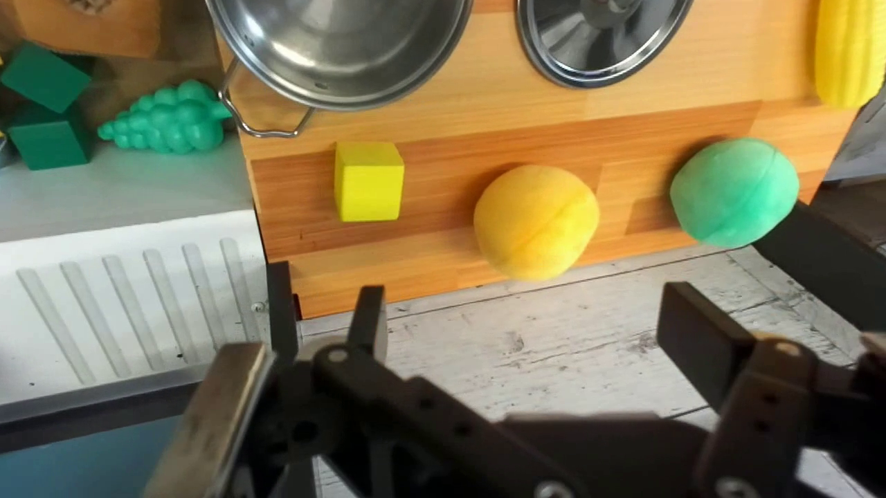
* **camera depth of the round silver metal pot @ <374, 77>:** 219 millimeters.
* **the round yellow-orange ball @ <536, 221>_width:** 60 millimeters.
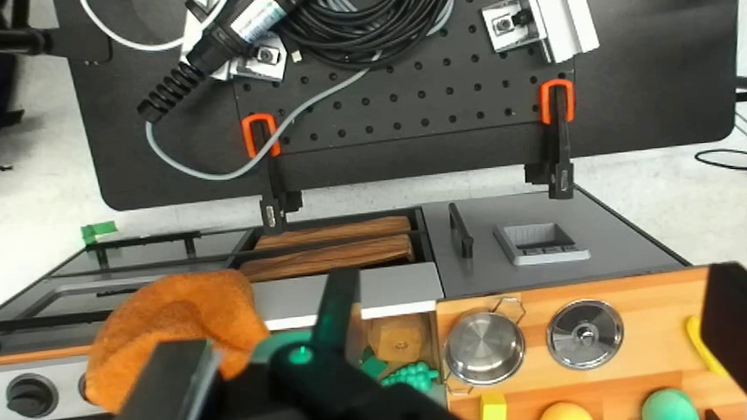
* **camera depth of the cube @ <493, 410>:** 803 millimeters.
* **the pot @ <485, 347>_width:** 99 millimeters.
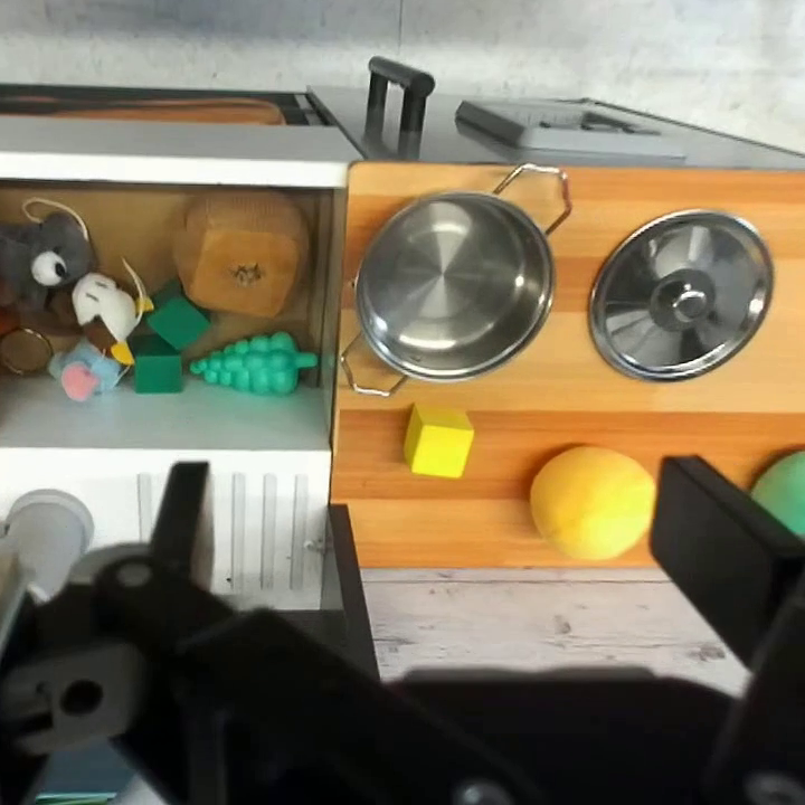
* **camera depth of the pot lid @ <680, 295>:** 432 millimeters.
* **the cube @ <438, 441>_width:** 36 millimeters.
